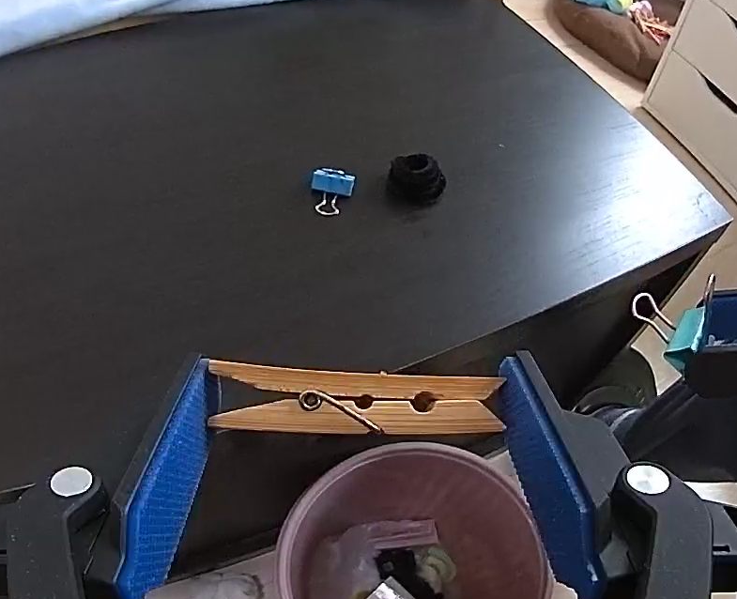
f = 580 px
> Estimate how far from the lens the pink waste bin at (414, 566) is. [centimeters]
roughly 55.9 centimeters
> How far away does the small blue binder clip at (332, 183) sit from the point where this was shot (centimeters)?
roughly 35.5 centimeters
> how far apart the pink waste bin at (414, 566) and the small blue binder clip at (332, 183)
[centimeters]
roughly 41.4 centimeters
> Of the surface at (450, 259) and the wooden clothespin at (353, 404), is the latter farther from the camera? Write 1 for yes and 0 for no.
0
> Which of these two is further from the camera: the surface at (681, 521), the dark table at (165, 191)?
the dark table at (165, 191)
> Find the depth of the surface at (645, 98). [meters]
roughly 1.147 meters
